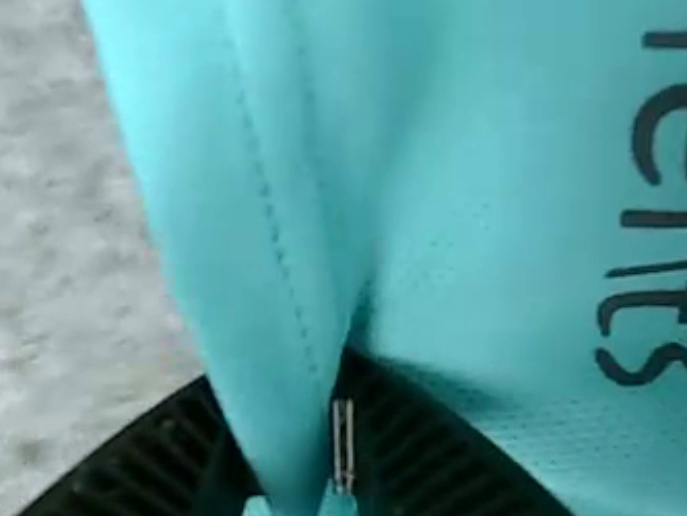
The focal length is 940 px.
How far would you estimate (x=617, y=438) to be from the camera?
118 millimetres

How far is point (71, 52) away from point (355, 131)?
1.19 inches

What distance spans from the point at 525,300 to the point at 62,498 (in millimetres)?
55

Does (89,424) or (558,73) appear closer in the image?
(558,73)

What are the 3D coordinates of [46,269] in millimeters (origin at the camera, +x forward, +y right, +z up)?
(107, -34, -1)

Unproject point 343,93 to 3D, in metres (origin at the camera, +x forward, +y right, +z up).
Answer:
(0.097, 0.000, 0.017)

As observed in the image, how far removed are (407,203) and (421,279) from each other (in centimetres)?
1.0

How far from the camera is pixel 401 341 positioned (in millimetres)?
114

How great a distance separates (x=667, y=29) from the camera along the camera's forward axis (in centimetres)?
9.3

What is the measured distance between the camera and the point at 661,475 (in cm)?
12.1

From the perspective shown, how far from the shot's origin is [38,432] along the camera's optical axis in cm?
11.9

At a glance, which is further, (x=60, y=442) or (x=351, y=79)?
(x=60, y=442)

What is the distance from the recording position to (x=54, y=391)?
4.55 inches

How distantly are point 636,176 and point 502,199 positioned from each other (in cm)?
1.4

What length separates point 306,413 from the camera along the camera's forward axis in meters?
0.114

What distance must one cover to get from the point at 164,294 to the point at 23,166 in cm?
2.1

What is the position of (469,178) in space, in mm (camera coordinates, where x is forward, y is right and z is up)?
(102, 14, 9)

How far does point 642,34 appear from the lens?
93 mm

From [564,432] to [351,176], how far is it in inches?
1.73

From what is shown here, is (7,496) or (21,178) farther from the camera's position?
(7,496)

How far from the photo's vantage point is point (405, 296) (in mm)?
110
